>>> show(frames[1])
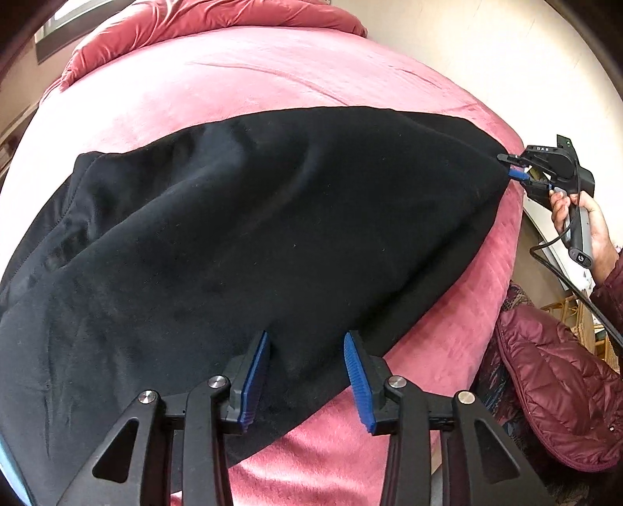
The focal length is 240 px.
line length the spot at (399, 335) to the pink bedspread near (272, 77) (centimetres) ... 41.2
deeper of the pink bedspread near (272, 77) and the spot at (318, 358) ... pink bedspread near (272, 77)
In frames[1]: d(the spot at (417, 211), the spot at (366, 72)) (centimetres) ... 49.1
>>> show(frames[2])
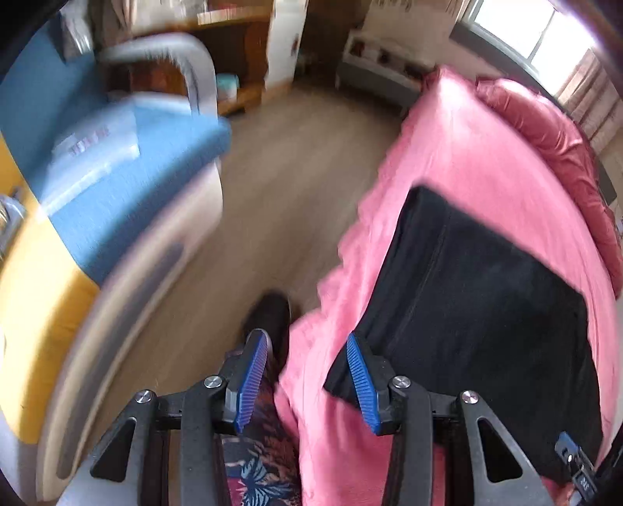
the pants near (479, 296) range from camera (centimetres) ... 14.8
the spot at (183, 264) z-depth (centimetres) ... 52.1
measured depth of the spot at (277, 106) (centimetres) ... 102.3
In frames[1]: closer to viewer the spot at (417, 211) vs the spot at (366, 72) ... spot at (417, 211)
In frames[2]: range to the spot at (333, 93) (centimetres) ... 120.6
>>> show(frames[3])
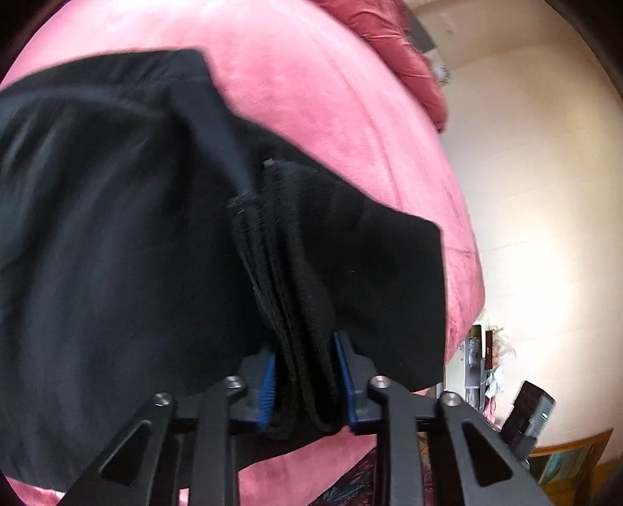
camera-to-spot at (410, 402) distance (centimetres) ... 6.4
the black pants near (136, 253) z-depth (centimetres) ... 9.7
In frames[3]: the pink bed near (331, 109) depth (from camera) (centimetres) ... 25.8
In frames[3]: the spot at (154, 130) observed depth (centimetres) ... 10.0
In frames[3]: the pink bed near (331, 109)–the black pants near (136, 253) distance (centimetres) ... 28.0
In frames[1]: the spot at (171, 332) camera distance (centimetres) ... 11.6
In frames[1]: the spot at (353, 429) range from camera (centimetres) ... 13.2
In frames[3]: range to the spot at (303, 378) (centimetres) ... 11.2
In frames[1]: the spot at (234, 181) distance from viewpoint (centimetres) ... 14.3
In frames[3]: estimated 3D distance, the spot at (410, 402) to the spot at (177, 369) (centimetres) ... 10.5
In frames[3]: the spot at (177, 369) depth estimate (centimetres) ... 10.1
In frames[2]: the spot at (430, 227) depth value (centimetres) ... 17.1
